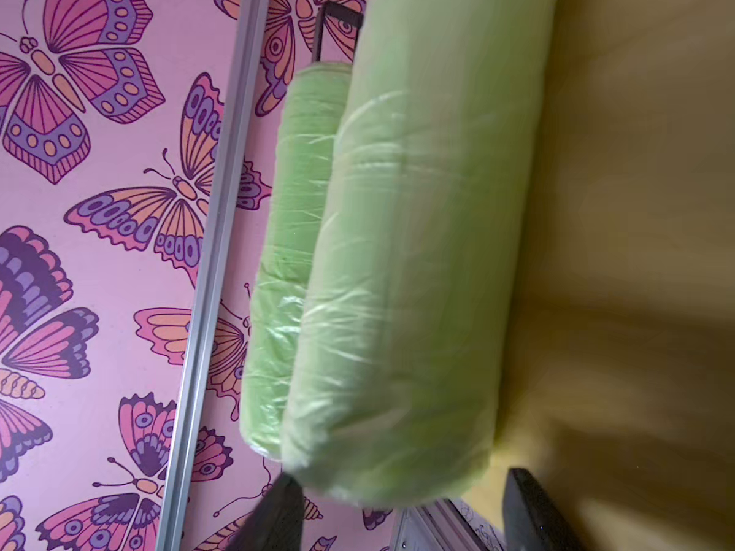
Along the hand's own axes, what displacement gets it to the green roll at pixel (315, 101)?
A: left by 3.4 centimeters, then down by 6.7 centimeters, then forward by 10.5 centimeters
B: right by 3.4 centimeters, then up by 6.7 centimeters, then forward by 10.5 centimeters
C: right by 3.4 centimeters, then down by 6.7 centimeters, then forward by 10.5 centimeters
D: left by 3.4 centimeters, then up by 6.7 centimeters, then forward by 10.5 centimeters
D
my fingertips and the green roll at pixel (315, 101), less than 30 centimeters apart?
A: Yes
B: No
A
